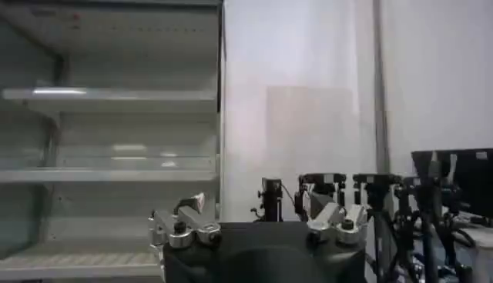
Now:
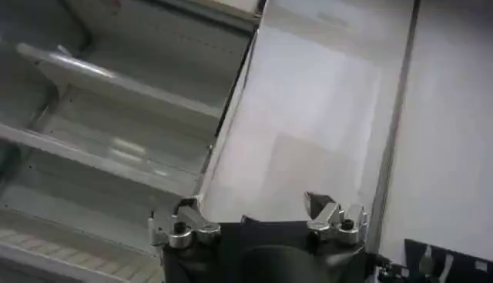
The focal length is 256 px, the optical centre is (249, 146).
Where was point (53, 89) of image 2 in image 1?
[49, 121]
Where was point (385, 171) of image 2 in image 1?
[379, 95]
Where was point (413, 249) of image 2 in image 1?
[420, 159]
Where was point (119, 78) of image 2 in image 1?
[105, 92]
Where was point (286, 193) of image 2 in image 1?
[294, 145]
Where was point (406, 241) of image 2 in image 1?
[412, 153]
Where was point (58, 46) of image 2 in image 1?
[37, 81]
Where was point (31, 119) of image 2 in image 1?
[42, 156]
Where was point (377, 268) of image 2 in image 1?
[391, 186]
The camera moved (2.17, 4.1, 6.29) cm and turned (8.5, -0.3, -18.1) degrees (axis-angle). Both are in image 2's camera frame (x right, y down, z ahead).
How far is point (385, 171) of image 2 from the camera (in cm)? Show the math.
Match in image 1: (379, 95)
Lens distortion: small
Without the rotation = (379, 95) rotated by (-8.5, 0.3, 18.1) degrees = (383, 176)
Shift in y = 176 - 171 = 5 px, too small to triangulate
Depth ≈ 171.3 cm
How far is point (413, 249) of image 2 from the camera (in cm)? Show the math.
Match in image 1: (420, 159)
Lens distortion: small
Without the rotation = (420, 159) rotated by (-8.5, 0.3, 18.1) degrees = (409, 252)
Shift in x = 409 - 413 = -4 px, too small to triangulate
Depth ≈ 156.4 cm
